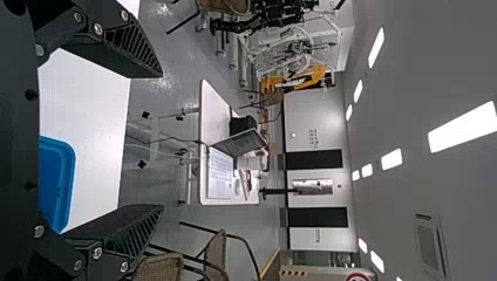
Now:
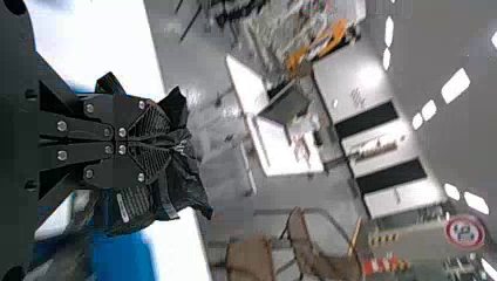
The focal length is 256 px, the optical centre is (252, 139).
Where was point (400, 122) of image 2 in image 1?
[342, 172]
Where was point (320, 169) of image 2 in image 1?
[255, 202]
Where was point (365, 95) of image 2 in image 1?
[320, 138]
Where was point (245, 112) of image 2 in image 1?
[201, 141]
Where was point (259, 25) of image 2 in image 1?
[249, 41]
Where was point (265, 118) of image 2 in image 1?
[218, 150]
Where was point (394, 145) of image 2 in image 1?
[330, 190]
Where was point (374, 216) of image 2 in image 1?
[292, 247]
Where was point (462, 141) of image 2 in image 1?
[383, 206]
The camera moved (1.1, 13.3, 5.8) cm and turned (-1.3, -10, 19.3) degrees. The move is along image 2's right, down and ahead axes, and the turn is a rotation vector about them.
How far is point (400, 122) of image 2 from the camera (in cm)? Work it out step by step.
Same point in image 1: (342, 172)
Lens distortion: small
Corrected for the turn = (342, 172) rotated by (1.3, 10, -19.3) degrees = (401, 127)
Parallax in y = 127 - 122 = 5 px, too small to triangulate
Estimated depth: about 784.7 cm
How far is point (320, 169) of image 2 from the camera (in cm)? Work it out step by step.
Same point in image 1: (255, 202)
Lens distortion: small
Corrected for the turn = (255, 202) rotated by (1.3, 10, -19.3) degrees = (320, 185)
Parallax in y = 185 - 169 = 16 px
Pixels from centre = 185 - 139 = 46 px
Depth = (focal length * move down - pixels from centre * move ahead) / parallax = (256 * 13.3 - 46 * 5.8) / 16 = (3404.8 - 266.8) / 16 = 3138 / 16 = 196.1 cm
